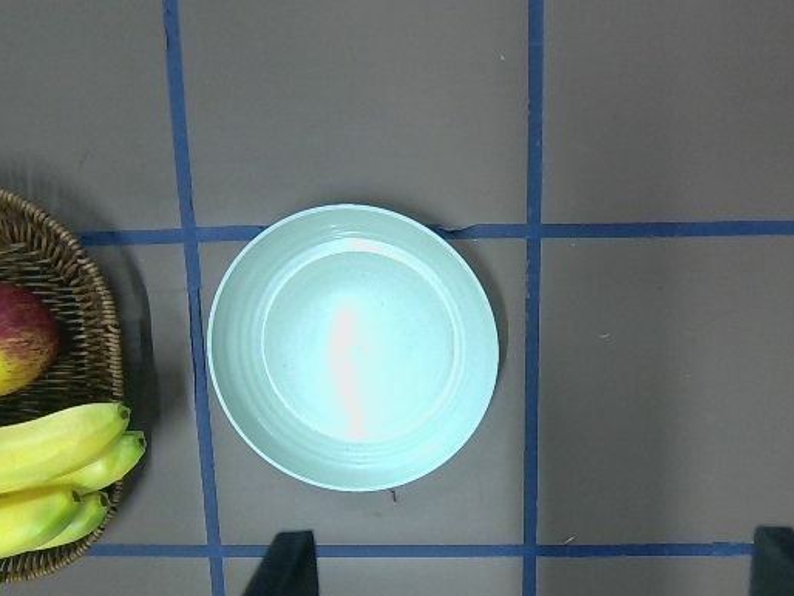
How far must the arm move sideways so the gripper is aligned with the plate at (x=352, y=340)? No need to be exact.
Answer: Close to 11 cm to the left.
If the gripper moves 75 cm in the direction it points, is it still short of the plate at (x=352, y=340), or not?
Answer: No.
